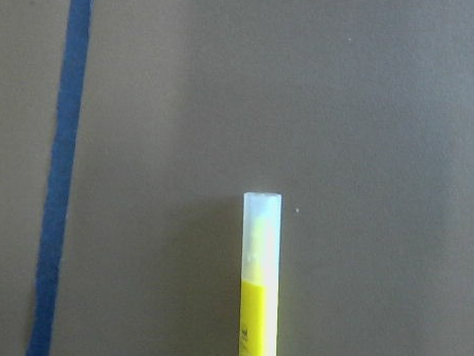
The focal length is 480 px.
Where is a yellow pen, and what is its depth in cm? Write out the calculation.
Location: (258, 298)
Opposite edges: (241, 292), (278, 293)
Apparent span = √((278 - 241)² + (293 - 292)²) = 37 px
Physical span ≈ 1.5 cm
Depth = focal length · physical span / apparent span = 480 · 1.5 / 37 = 19.5 cm
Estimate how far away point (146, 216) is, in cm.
20.6
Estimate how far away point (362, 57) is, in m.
0.207
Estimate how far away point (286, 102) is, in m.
0.206
